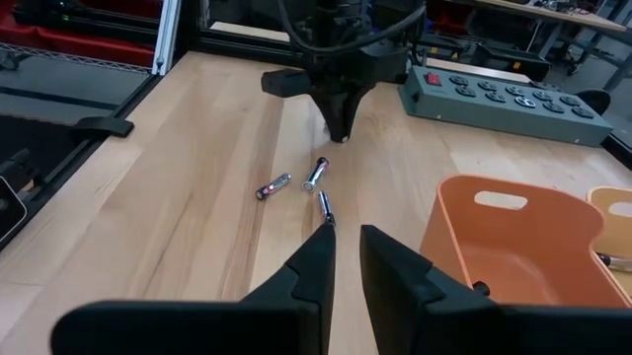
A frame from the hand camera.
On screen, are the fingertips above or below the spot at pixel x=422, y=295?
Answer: above
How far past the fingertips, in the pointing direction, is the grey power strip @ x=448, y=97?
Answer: 40.0 cm
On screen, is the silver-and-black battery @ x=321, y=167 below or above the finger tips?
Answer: above
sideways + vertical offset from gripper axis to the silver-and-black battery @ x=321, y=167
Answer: left: 0.7 cm, down: 5.8 cm
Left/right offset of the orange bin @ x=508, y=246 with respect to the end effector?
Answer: right: 16.4 cm
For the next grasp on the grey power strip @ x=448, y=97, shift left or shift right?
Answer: right
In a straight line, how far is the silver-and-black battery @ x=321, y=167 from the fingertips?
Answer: 25.2 cm
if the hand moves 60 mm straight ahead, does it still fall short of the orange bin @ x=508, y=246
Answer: yes
